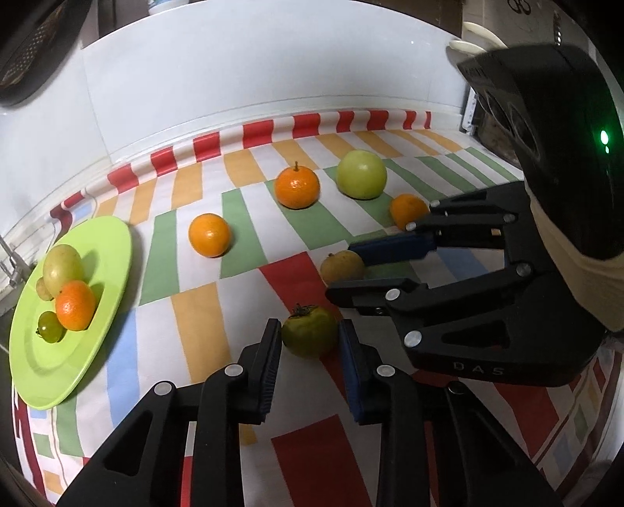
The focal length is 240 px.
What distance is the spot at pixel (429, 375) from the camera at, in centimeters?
11.6 centimeters
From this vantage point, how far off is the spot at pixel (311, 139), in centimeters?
32.5 centimeters
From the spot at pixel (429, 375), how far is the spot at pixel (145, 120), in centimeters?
41.1 centimeters
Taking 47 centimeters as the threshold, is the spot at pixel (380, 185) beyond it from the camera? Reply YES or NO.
NO
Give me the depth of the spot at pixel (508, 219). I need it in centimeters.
9.2 centimeters
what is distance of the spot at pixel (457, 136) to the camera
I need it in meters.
0.383 meters
